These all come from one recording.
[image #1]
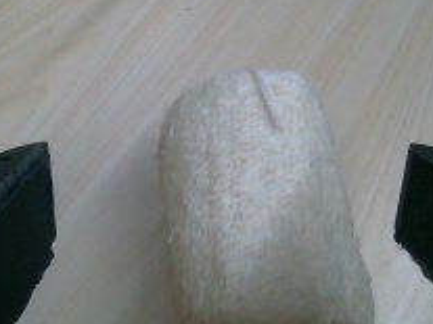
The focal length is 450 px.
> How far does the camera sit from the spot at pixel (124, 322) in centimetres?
16.8 cm
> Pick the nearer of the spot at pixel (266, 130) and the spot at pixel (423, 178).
The spot at pixel (423, 178)
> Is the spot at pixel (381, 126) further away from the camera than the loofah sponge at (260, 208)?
Yes
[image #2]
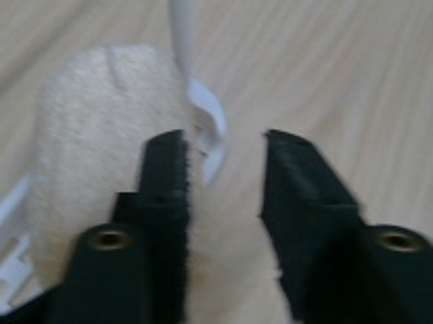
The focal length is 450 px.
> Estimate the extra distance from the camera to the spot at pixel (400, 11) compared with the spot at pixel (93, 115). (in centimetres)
12.4 cm
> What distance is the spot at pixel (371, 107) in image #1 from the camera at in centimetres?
22.3 cm
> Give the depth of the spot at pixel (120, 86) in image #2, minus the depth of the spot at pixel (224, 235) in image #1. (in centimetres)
2.2 cm
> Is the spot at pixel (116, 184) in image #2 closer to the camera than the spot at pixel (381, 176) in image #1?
Yes
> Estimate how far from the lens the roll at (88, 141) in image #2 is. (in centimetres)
13.9 cm
